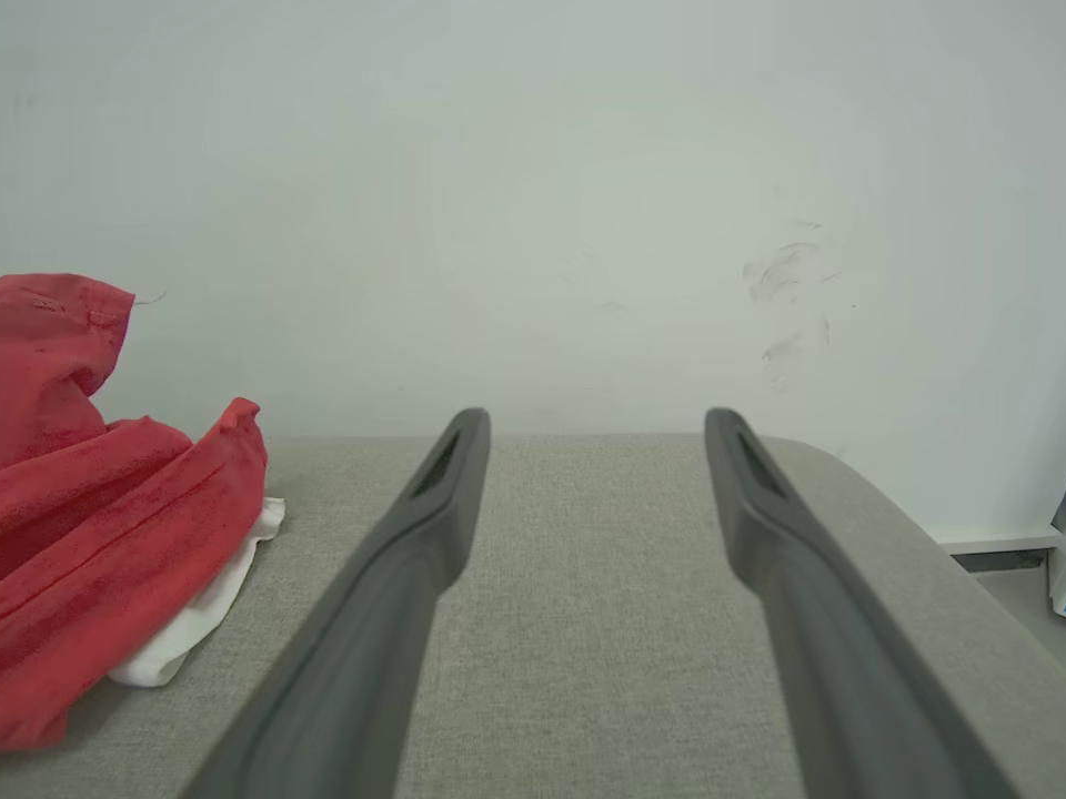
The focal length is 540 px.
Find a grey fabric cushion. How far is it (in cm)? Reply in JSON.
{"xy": [600, 695], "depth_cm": 23.8}
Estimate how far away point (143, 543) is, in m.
0.232
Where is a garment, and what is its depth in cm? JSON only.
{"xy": [151, 667], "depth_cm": 21.7}
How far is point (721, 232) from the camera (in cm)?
57.7
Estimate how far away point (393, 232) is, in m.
0.539
